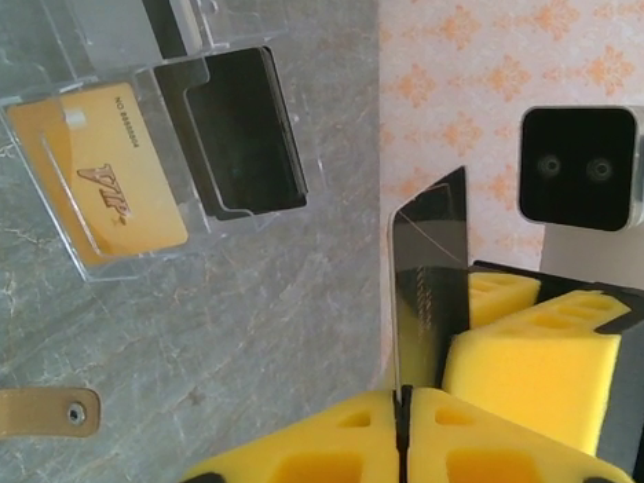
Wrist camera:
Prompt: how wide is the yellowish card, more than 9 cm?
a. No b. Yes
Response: a.

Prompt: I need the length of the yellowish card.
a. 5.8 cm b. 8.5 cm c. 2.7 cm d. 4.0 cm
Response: b.

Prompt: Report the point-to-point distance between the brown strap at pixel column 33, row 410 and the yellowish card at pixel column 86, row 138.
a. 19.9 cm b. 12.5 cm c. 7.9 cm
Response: b.

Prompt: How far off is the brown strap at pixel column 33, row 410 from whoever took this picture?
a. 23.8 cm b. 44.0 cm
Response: a.

